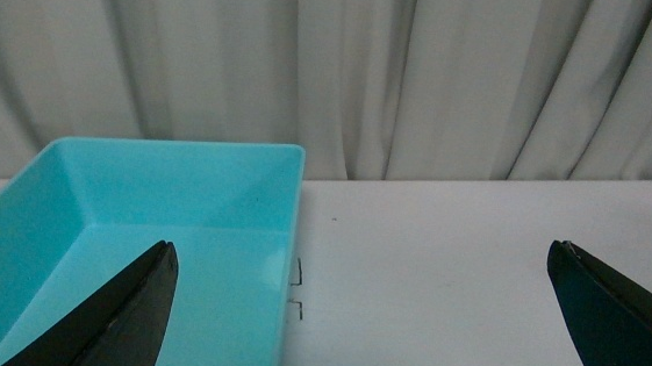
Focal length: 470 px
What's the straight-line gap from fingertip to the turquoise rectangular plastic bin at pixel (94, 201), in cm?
44.4 centimetres
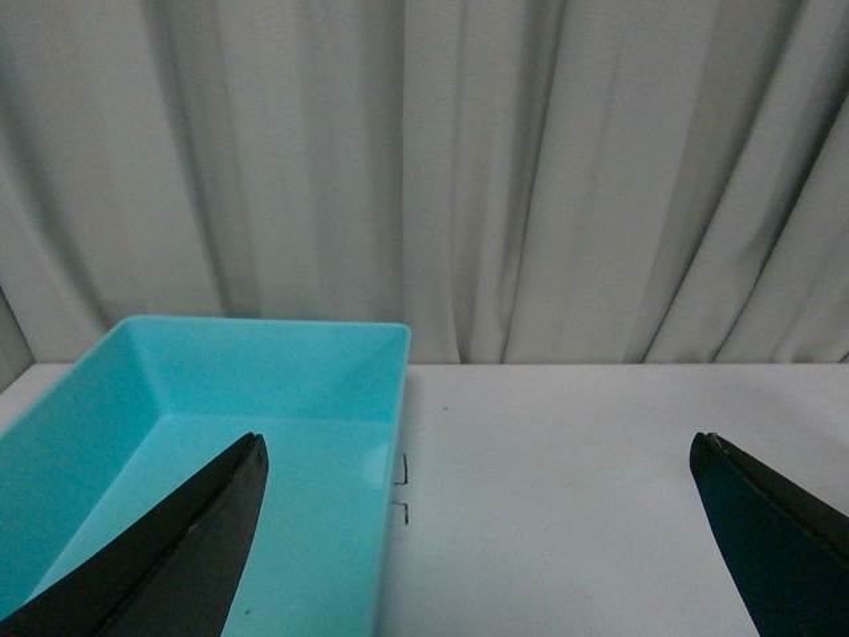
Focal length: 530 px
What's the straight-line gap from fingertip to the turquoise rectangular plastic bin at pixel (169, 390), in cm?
44.5 centimetres
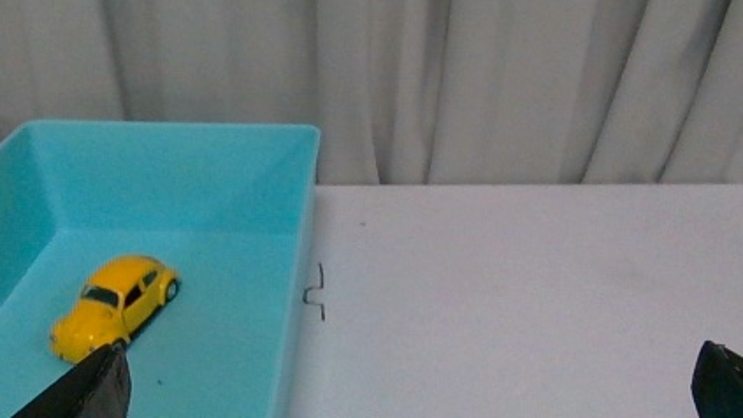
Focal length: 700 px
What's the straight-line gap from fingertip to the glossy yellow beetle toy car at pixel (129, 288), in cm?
38.5 centimetres
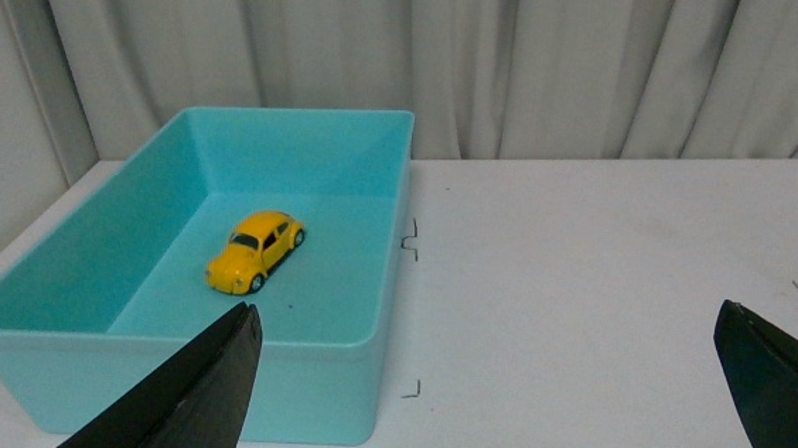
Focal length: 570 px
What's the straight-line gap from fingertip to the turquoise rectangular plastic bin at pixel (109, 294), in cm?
42.5 centimetres
